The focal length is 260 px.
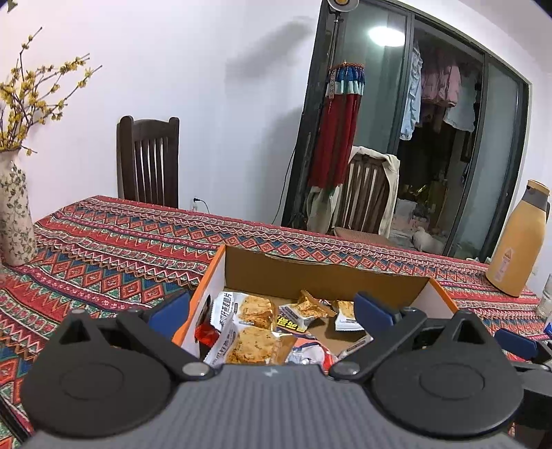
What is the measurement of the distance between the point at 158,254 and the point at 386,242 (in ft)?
4.692

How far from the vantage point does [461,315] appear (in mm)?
79

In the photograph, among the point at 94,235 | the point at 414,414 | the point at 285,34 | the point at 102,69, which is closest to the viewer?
the point at 414,414

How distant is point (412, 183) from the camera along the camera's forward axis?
3375 millimetres

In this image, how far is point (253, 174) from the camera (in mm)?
1851

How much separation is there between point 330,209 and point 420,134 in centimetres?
261.3

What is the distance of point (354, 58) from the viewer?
160.8 cm

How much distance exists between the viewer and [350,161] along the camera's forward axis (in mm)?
1493

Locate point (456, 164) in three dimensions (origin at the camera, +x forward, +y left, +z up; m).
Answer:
(3.002, -2.717, 0.961)

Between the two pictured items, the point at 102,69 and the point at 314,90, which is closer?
the point at 102,69

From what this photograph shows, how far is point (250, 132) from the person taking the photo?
1.737 m

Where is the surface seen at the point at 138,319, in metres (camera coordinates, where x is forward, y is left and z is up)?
(0.083, 0.050, -0.033)

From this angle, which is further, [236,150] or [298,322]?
[236,150]

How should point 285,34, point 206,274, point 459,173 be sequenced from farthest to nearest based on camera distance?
point 459,173 → point 285,34 → point 206,274

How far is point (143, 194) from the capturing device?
845mm

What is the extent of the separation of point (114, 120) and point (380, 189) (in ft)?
4.861

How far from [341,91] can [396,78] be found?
0.855 meters

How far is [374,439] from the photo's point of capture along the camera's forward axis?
3.4 centimetres

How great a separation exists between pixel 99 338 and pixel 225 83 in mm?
1890

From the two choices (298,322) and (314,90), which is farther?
(314,90)

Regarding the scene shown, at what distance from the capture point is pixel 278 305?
351 millimetres

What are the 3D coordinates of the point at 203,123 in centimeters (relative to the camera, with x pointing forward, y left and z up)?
(141.7, 41.6, 63.7)

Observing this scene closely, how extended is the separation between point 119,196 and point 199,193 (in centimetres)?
90.0
